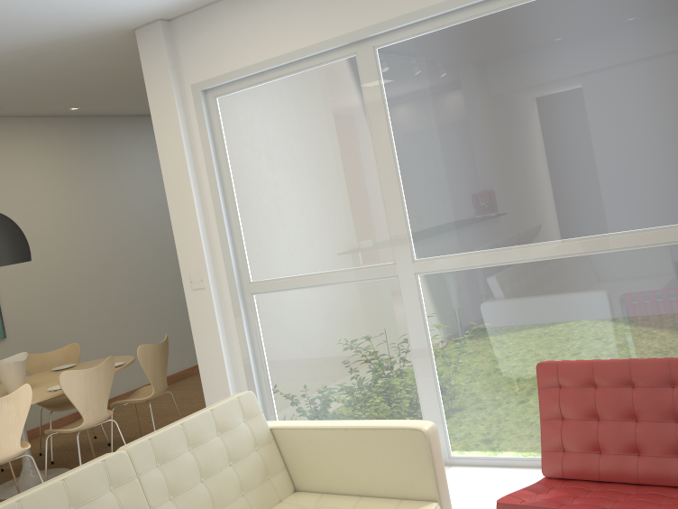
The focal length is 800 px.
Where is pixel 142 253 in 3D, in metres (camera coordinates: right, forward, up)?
(-2.29, 9.27, 0.02)

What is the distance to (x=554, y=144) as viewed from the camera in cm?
433

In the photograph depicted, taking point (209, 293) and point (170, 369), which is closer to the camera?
point (209, 293)

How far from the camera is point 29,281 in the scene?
796 centimetres

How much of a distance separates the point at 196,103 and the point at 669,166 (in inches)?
122

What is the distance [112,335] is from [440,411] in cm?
493

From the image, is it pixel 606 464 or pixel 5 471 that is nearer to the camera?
pixel 606 464

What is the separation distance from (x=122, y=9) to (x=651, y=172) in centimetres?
337

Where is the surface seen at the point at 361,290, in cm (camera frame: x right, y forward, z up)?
(15, 511, -23)

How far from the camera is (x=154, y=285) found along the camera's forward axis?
9.37m

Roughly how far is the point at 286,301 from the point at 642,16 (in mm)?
2819

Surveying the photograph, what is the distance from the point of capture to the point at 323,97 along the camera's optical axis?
505 cm

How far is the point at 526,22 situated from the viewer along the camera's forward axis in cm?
430

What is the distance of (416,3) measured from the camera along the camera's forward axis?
455cm

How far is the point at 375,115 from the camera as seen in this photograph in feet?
16.0

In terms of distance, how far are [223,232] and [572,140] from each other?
248 cm

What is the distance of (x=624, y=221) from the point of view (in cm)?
420

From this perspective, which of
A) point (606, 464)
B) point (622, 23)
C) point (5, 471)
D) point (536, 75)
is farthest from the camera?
point (5, 471)

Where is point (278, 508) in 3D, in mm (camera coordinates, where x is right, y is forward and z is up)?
(-263, 3474, -1090)

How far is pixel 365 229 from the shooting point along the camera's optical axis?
16.5 feet

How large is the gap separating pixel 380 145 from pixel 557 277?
1311 millimetres

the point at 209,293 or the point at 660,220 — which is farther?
the point at 209,293

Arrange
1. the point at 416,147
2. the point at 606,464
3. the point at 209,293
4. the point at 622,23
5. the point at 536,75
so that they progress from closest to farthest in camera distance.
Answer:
the point at 606,464 → the point at 622,23 → the point at 536,75 → the point at 416,147 → the point at 209,293
